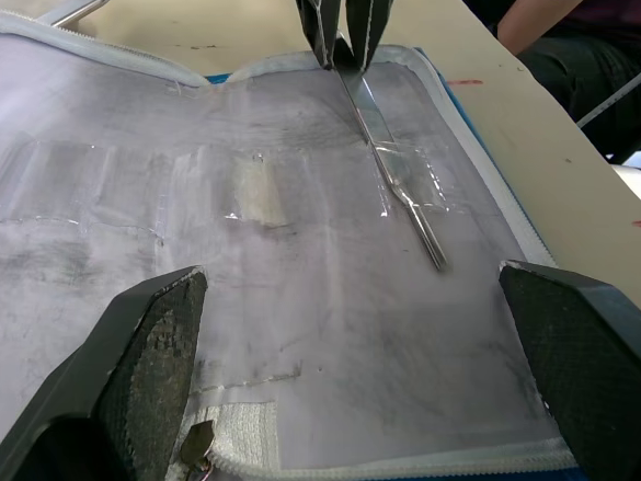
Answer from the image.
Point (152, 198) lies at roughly 11.5 cm from the camera.
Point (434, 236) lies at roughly 11.0 cm from the camera.
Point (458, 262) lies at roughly 10.5 cm from the camera.
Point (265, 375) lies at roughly 8.8 cm from the camera.
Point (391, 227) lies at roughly 11.1 cm from the camera.
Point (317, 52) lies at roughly 15.6 cm from the camera.
